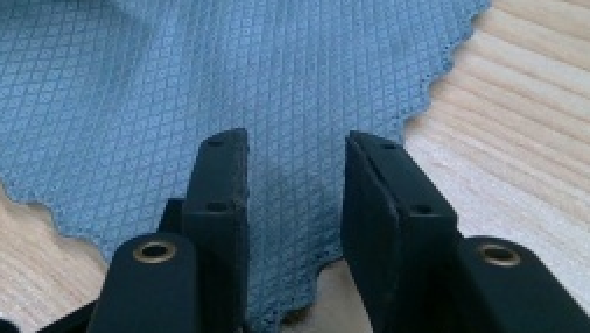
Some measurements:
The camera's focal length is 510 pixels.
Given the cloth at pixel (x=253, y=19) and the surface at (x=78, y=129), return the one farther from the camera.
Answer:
the cloth at pixel (x=253, y=19)
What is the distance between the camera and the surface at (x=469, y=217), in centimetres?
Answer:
about 11.8 centimeters
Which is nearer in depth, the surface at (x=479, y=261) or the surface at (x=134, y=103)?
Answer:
the surface at (x=479, y=261)
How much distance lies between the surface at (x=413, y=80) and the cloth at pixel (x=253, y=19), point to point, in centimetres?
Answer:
about 4.5 centimeters
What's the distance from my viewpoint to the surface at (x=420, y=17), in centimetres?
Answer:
about 14.2 centimeters
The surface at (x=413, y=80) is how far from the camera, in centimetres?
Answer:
about 12.7 centimeters
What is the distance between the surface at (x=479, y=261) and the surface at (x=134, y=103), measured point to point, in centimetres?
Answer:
about 7.9 centimeters
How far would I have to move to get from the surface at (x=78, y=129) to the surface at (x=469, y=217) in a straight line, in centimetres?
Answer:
about 9.0 centimeters
